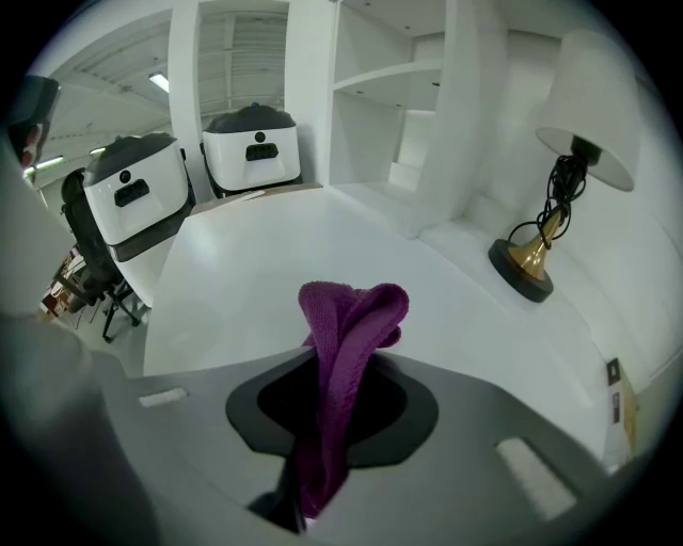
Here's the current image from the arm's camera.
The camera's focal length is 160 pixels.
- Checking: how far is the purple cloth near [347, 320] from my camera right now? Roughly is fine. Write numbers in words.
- ten centimetres
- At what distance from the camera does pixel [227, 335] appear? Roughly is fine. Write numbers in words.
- twelve centimetres
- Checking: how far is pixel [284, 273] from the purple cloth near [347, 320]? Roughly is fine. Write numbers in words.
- eleven centimetres
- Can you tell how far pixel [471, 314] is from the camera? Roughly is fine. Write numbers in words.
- fifteen centimetres
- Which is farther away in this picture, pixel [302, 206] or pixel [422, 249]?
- pixel [302, 206]
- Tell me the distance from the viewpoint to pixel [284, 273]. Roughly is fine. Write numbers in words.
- eighteen centimetres
